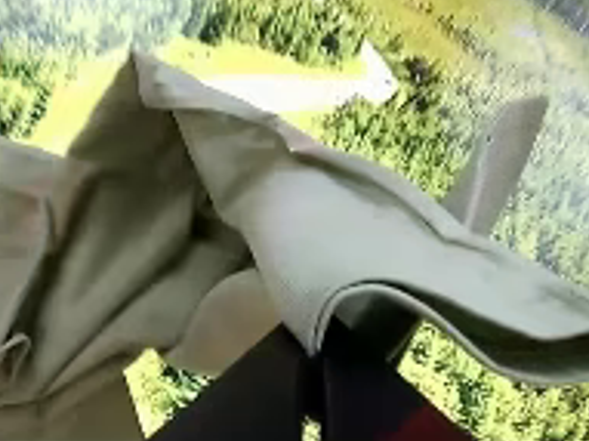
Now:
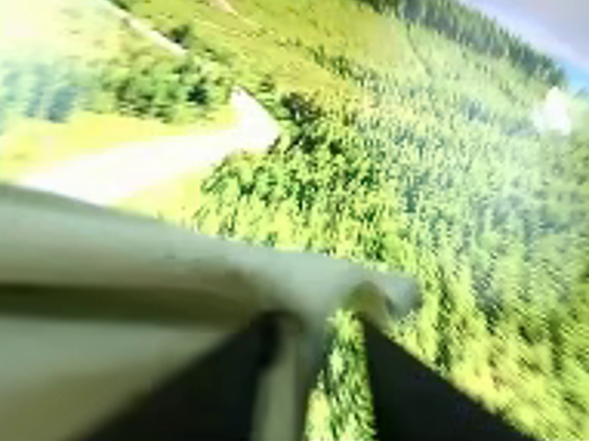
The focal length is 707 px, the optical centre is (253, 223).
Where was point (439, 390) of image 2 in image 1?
on the gripper
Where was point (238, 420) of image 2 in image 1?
on the gripper
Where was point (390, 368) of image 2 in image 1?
on the gripper
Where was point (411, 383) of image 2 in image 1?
on the gripper
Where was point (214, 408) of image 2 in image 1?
on the gripper
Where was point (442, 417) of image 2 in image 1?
on the gripper
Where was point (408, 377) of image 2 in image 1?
on the gripper
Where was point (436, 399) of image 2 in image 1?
on the gripper
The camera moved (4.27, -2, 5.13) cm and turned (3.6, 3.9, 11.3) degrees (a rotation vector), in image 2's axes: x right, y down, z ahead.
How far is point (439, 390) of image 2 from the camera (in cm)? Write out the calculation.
Same point in image 1: it moves with the camera, so can't triangulate
Depth: about 12.3 cm
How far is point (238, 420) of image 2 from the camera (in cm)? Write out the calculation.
Same point in image 1: it moves with the camera, so can't triangulate
Depth: about 12.1 cm
